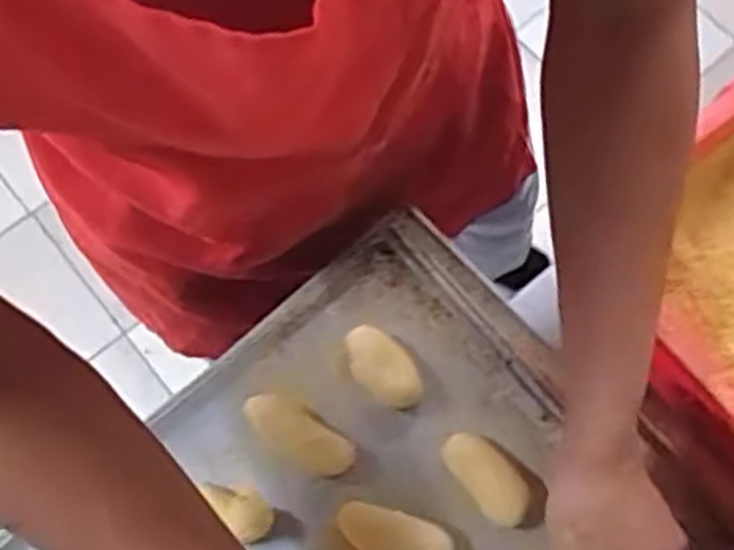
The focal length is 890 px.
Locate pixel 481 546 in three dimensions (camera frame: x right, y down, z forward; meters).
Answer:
(0.076, 0.178, 0.573)

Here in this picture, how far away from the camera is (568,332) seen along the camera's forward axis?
49.3cm

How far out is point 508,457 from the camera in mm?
565

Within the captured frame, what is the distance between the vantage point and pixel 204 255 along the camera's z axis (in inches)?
23.48

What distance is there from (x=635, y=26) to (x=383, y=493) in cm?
33.3

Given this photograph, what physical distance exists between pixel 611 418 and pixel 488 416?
0.421ft

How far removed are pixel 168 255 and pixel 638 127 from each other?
0.32 m

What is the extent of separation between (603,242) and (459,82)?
8.77 inches

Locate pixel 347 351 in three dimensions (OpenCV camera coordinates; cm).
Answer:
(-1.2, 5.3, 60.8)

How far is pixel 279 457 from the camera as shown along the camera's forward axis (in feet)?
1.92

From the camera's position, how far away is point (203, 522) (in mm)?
450

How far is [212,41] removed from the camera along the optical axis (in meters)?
0.24

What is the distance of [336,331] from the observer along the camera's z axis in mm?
617

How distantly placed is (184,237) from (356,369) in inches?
5.59

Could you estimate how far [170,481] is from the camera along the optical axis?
448 mm

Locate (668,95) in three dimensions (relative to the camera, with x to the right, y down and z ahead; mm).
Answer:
(151, -89, 435)

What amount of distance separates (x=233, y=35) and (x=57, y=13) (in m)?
0.06

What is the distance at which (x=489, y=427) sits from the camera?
586mm
